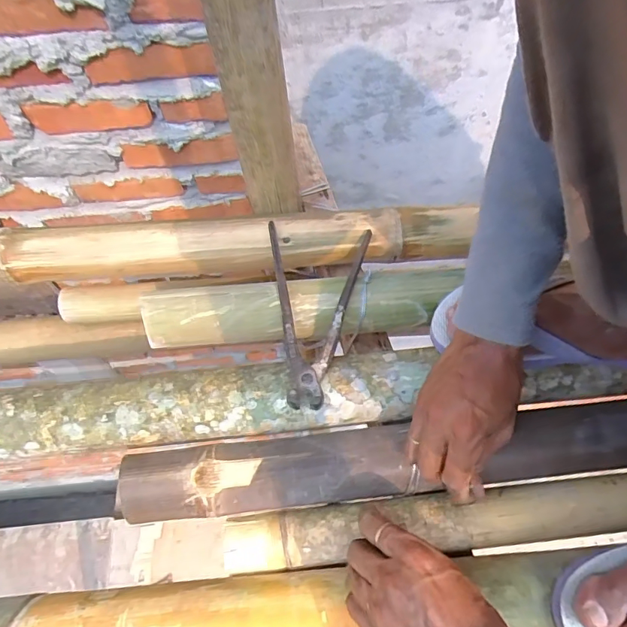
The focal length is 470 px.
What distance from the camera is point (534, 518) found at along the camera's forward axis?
398 mm

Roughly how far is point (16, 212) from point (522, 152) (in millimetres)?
937

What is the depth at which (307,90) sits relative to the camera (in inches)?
29.01

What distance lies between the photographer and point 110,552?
2.373m

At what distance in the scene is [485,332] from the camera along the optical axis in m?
0.359

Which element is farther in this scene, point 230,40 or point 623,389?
point 623,389

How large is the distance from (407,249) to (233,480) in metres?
0.314

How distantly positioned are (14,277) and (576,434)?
0.612 meters

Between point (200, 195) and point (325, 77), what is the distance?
34.0 centimetres

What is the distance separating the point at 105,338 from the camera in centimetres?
69.5

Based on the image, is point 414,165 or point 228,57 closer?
point 228,57

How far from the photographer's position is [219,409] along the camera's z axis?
1.435 ft

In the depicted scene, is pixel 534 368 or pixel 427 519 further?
pixel 534 368

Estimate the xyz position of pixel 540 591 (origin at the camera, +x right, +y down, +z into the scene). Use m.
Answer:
(0.175, 0.213, 0.360)

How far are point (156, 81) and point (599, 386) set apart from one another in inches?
27.91

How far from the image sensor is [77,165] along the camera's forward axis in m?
0.830

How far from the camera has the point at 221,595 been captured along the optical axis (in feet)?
1.229

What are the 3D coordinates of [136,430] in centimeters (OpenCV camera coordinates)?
(-16.5, 10.9, 43.8)

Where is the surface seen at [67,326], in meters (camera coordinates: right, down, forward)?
(-0.361, 0.019, 0.687)

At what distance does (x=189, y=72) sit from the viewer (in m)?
0.701

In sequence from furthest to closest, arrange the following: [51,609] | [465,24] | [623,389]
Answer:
[465,24], [623,389], [51,609]

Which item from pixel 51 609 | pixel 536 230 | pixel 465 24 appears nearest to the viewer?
pixel 536 230

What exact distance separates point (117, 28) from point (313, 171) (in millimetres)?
324
